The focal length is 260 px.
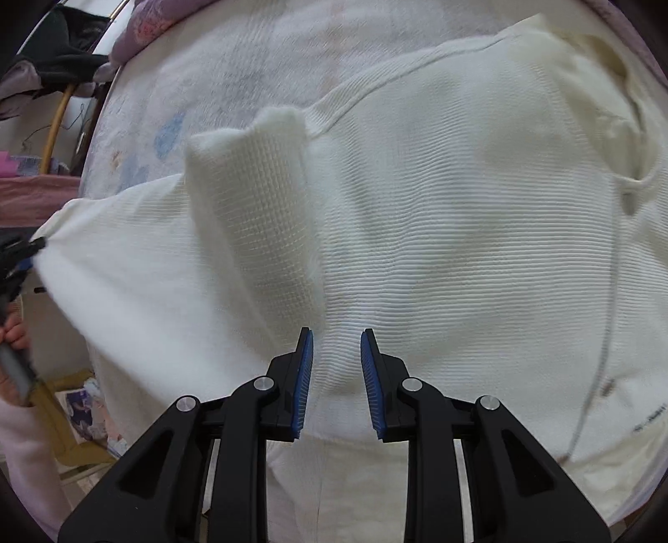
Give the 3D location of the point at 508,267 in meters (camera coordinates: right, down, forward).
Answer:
(0.109, 0.000, 0.129)

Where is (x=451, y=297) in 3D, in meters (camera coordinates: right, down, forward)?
(0.073, 0.018, 0.142)

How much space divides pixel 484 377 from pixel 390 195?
13.4 centimetres

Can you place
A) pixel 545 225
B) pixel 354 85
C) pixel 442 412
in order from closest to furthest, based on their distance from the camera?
pixel 442 412
pixel 545 225
pixel 354 85

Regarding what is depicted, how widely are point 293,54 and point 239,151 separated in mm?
161

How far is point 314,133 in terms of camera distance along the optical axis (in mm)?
179

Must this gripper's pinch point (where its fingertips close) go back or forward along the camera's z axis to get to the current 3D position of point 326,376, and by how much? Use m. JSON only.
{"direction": "forward", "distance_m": 0.037}

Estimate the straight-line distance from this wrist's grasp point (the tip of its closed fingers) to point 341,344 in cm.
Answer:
3.6

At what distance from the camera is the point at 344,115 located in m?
0.171

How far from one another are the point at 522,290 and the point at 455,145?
0.099m

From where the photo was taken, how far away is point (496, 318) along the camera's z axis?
132 mm

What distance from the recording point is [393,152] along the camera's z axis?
0.498 ft

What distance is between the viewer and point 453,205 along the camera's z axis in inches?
5.42

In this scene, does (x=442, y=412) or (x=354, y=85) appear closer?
(x=442, y=412)

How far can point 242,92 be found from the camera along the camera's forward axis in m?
0.205

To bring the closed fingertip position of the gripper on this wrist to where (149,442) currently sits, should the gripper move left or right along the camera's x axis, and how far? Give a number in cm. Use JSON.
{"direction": "left", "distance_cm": 5.4}

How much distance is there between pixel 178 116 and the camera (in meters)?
0.241

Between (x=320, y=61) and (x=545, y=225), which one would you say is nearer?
(x=545, y=225)

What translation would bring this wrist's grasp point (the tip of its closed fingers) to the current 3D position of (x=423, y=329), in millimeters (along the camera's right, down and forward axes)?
(56, 1, 19)

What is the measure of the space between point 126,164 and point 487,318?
0.496m

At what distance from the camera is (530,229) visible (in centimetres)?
12.2

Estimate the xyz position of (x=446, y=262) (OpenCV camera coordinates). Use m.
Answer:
(0.069, -0.003, 0.141)

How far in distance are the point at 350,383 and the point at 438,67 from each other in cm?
24.6

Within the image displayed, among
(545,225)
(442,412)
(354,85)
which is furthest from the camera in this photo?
(354,85)

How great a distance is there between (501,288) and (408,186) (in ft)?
0.282

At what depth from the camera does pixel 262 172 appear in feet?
0.396
